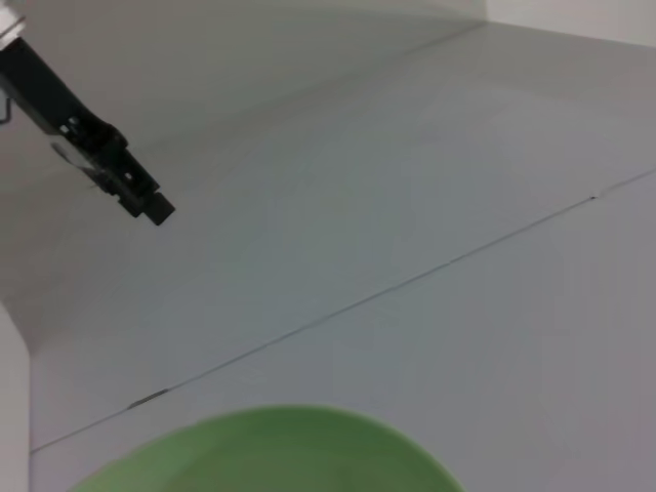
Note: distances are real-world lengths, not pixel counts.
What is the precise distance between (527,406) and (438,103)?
0.748 meters

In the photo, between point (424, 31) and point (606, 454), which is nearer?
point (606, 454)

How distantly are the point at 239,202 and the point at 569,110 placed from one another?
23.07 inches

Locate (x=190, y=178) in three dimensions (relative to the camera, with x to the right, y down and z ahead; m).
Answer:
(-0.260, -0.123, 1.117)

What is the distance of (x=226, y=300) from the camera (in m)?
0.798

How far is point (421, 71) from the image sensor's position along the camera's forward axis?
1.359 meters

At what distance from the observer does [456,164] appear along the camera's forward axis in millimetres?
992

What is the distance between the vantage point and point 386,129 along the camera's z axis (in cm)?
114.5

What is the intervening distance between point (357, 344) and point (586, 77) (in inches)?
30.45

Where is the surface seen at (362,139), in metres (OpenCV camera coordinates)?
(0.050, -0.196, 1.128)

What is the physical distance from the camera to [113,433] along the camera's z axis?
665mm

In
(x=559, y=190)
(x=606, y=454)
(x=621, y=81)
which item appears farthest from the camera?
(x=621, y=81)

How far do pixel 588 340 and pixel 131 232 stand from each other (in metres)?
0.692

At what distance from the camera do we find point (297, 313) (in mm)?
762

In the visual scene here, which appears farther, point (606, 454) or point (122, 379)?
point (122, 379)

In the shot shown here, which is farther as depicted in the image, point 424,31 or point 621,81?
point 424,31

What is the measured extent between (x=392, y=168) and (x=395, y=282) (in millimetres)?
297

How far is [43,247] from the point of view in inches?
39.37

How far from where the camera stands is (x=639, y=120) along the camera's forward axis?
3.279 ft

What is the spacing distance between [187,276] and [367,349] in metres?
0.295

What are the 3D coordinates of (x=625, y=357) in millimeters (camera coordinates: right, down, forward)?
(282, 107, 608)

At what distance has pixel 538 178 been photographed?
0.908 m

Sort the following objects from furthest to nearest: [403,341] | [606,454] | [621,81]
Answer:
[621,81] → [403,341] → [606,454]
